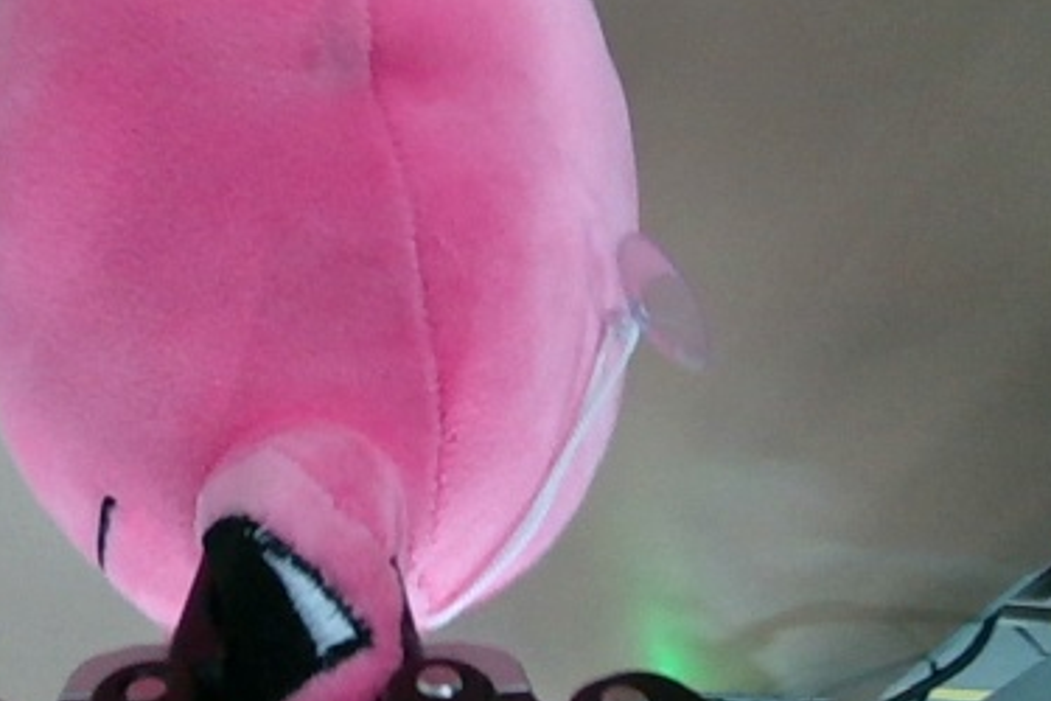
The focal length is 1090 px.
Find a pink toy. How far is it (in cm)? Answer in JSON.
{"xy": [292, 183], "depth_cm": 14.4}
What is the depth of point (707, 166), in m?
0.573
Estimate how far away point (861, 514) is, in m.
0.805
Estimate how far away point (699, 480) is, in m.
0.759
